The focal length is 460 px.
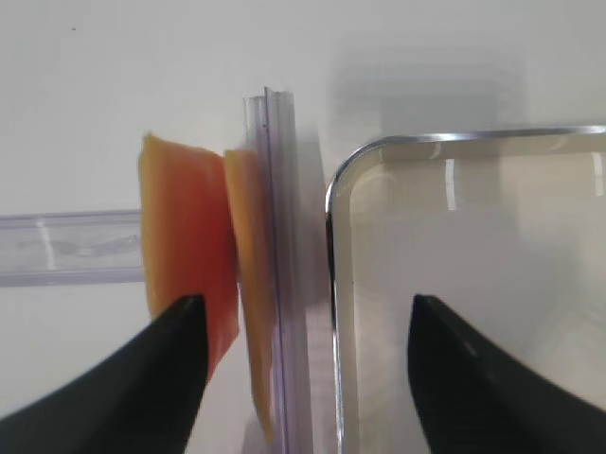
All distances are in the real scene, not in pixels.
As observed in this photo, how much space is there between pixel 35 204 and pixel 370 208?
6.47 inches

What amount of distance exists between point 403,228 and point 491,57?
0.084 m

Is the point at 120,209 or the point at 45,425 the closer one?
the point at 45,425

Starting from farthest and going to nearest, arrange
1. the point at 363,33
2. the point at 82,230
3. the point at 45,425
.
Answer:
the point at 82,230, the point at 363,33, the point at 45,425

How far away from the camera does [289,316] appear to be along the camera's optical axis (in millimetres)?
221

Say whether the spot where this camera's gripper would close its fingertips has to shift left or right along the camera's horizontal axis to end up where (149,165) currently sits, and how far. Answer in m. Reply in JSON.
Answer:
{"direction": "left", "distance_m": 0.042}

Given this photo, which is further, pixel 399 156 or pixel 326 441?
pixel 326 441

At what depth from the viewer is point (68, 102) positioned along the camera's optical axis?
0.224 m

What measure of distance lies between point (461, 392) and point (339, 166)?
0.450ft

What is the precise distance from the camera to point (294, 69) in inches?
8.38

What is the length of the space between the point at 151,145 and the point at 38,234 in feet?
0.476

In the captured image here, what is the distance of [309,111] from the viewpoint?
21.4 centimetres

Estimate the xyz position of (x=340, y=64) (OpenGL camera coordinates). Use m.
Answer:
(0.016, 0.064, -0.211)

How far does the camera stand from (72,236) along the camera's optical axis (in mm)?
232

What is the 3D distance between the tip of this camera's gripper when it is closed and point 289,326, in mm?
106

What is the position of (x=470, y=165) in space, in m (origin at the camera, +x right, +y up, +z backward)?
(0.075, 0.019, -0.211)

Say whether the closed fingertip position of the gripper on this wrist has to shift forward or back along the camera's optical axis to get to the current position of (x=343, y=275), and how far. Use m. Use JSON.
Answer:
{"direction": "forward", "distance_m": 0.096}

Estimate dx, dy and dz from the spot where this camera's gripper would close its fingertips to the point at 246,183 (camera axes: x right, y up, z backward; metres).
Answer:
(-0.018, 0.035, -0.013)

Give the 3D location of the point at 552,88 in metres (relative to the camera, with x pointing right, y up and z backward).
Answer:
(0.108, 0.052, -0.203)

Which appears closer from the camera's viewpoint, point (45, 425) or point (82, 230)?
point (45, 425)

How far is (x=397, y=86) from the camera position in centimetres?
20.9

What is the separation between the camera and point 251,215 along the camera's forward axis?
0.447 ft

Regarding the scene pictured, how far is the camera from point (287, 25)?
0.211 m

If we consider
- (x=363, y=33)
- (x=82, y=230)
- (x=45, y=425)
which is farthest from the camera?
(x=82, y=230)

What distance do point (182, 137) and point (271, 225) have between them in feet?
0.198

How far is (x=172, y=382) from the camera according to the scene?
9.2 cm

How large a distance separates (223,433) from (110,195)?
0.435 ft
